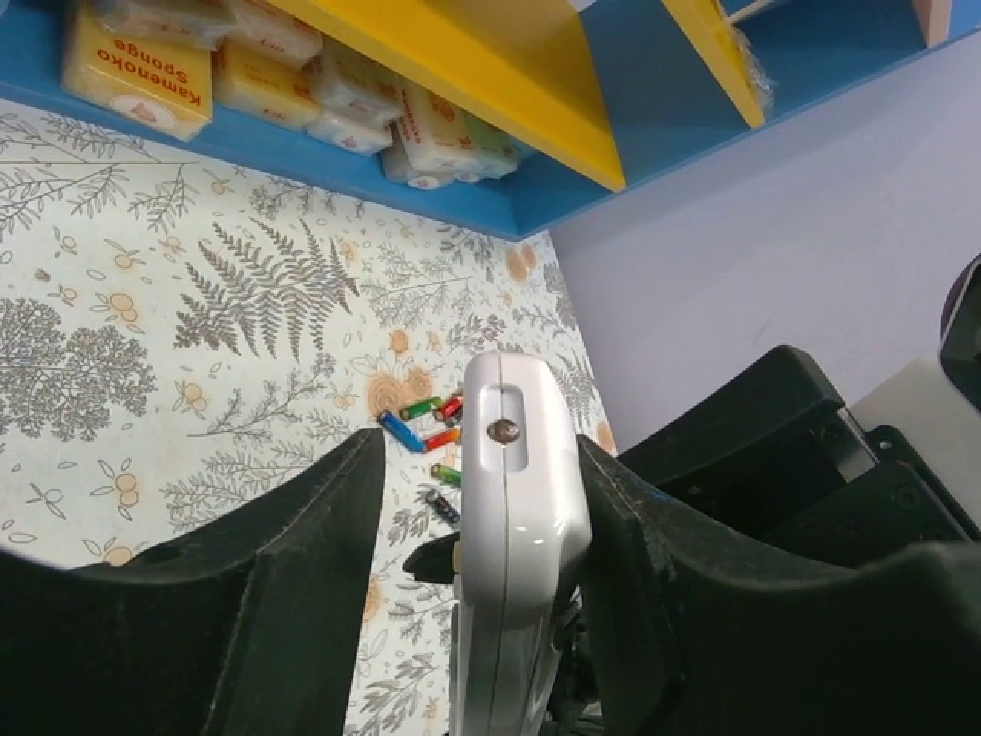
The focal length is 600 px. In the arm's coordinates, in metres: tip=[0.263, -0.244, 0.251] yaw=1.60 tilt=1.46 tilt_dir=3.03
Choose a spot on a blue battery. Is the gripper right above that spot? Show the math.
Blue battery: pixel (406, 436)
Spot straight below the gripper: (73, 561)
Error right in the image ~ 0.191 m
Error up in the image ~ 0.125 m
Image right, in the arm's axes = (cos(yaw), sin(yaw)) = (cos(1.60), sin(1.60)) = (-0.029, 1.000)
Image up, in the arm's axes = (-sin(yaw), cos(yaw)) = (-1.000, -0.029)
Move = error right * image right + error up * image up = 0.191 * (-0.029, 1.000) + 0.125 * (-1.000, -0.029) = (-0.131, 0.187) m
Goal = tip + move = (0.263, -0.244) + (-0.131, 0.187) = (0.132, -0.057) m
Distance to move = sqrt((-0.131)**2 + 0.187**2) = 0.228 m
Lined up (within 0.02 m)? 0.228 >= 0.02, so no
